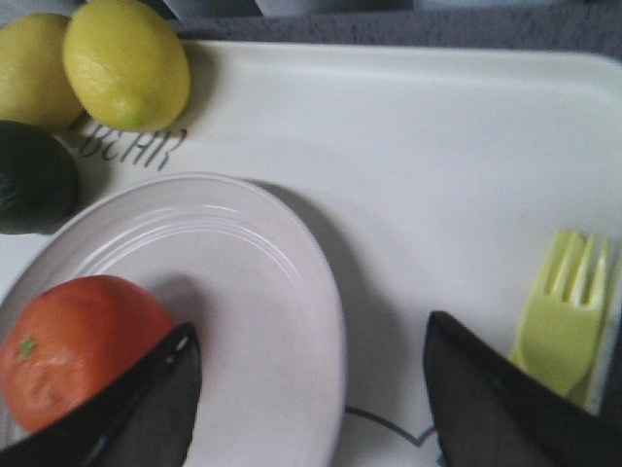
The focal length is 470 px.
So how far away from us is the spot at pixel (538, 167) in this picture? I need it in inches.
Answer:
The camera is 7.5 in from the spot at pixel (538, 167).
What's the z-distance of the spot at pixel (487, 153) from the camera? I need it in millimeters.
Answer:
Depth: 203 mm.
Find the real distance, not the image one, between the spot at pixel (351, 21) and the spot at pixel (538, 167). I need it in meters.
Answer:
roughly 0.130 m
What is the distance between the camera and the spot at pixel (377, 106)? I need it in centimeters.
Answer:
Roughly 23.6 cm from the viewpoint.
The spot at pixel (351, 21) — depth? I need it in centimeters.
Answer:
The depth is 25.9 cm.
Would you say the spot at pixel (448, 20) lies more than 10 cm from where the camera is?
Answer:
Yes
